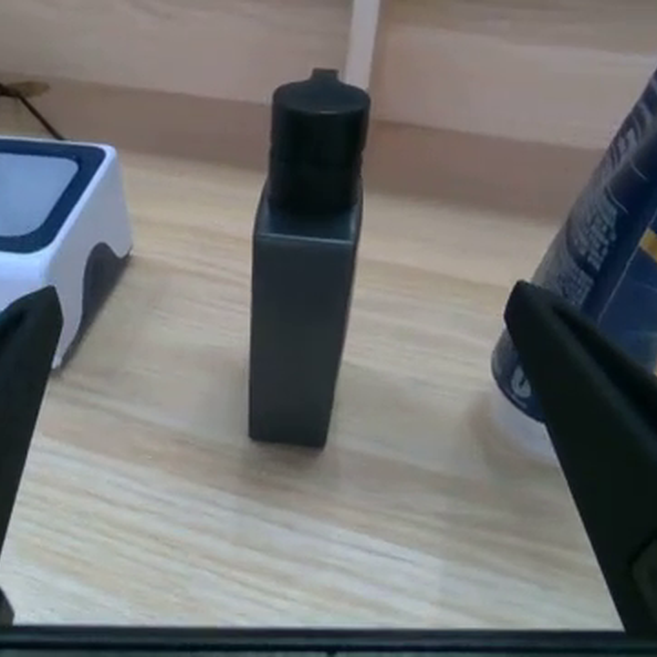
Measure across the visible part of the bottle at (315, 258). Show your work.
Physical size ≈ 3.3 cm
Endpoints: (253, 250), (354, 263)
Size in the image = √((354 - 253)² + (263 - 250)²) = 102 px
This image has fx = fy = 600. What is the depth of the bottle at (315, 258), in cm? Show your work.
Distance = focal length · physical size / size in the image = 600 · 3.3 / 102 = 19.4 cm
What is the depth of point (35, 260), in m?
0.263
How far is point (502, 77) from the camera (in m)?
0.484
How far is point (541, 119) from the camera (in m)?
0.493
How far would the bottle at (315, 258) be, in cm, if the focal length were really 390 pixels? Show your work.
Distance = focal length · physical size / size in the image = 390 · 3.3 / 102 = 12.6 cm
